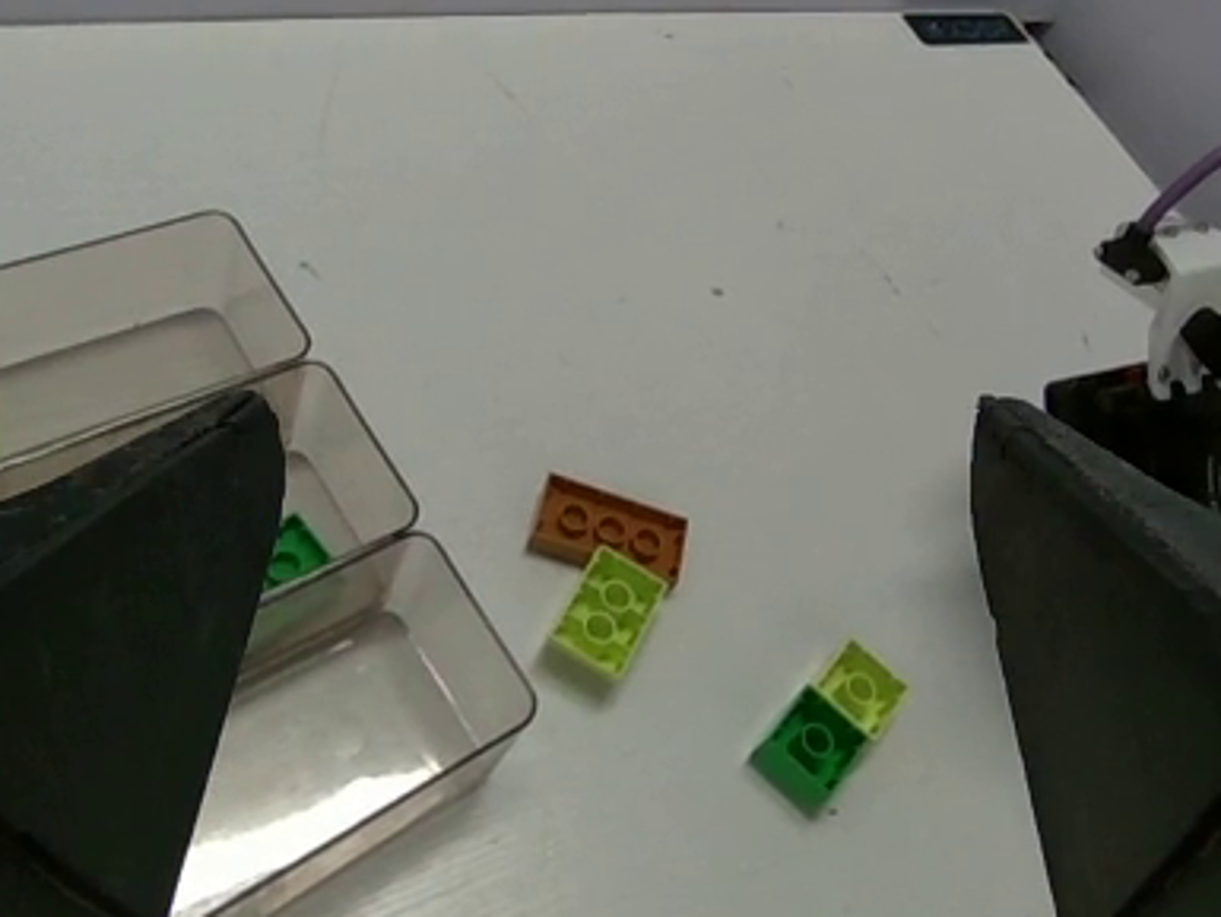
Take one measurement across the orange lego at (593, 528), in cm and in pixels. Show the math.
Real span ≈ 6.3 cm
Opposite edges: (537, 511), (679, 555)
Span in the image = √((679 - 537)² + (555 - 511)²) = 149 px
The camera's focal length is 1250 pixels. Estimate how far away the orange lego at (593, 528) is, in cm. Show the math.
Depth = focal length · real span / span in the image = 1250 · 6.3 / 149 = 52.9 cm
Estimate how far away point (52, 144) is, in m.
0.559
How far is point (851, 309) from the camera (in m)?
0.673
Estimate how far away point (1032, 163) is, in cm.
82.8
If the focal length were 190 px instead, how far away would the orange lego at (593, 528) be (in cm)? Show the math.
Depth = focal length · real span / span in the image = 190 · 6.3 / 149 = 8.0 cm
